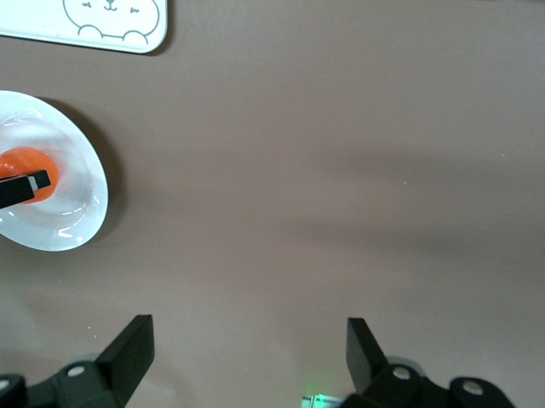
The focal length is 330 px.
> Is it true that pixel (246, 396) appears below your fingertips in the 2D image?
Yes
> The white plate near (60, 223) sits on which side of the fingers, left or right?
Left
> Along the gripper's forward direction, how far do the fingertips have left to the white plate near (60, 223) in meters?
Approximately 0.328 m
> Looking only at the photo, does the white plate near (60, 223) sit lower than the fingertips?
No
